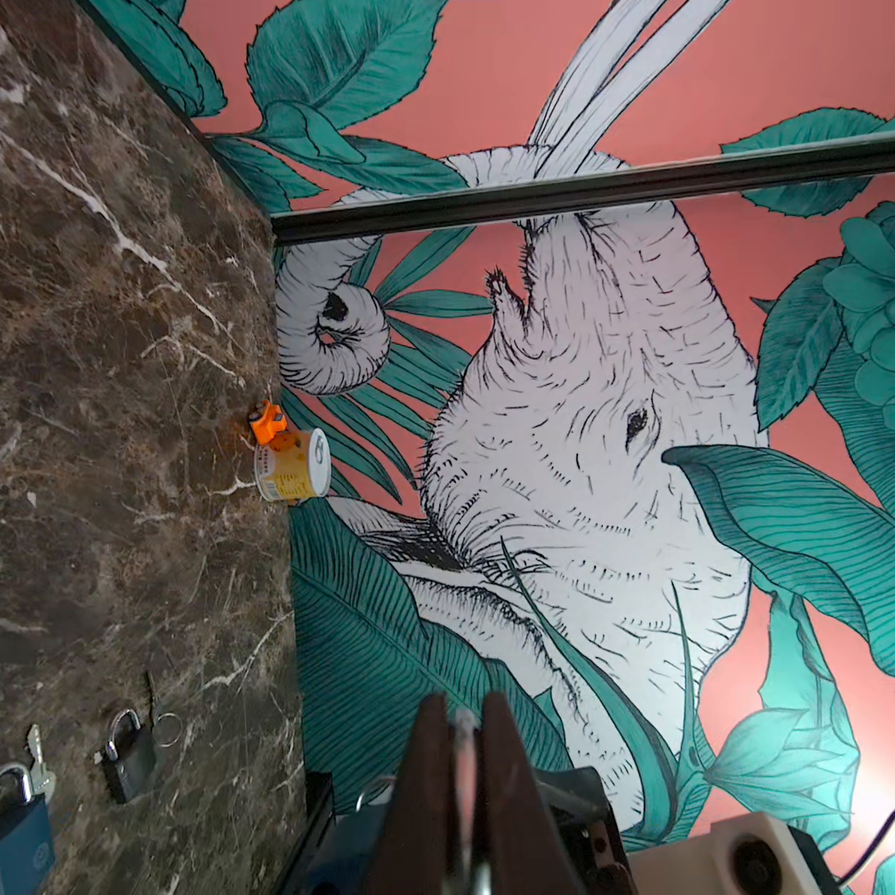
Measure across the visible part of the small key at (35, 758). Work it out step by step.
Actual size ~ 4.0 cm
Endpoints: (27, 732), (50, 800)
Size in the image = sqrt((50 - 27)**2 + (800 - 732)**2) = 72 px
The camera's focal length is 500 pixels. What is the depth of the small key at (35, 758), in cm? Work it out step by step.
Depth = focal length * actual size / size in the image = 500 * 4.0 / 72 = 27.8 cm
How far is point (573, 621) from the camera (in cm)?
69.1
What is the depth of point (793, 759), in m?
0.662
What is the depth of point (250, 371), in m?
0.570
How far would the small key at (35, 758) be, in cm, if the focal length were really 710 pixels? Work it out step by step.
Depth = focal length * actual size / size in the image = 710 * 4.0 / 72 = 39.4 cm
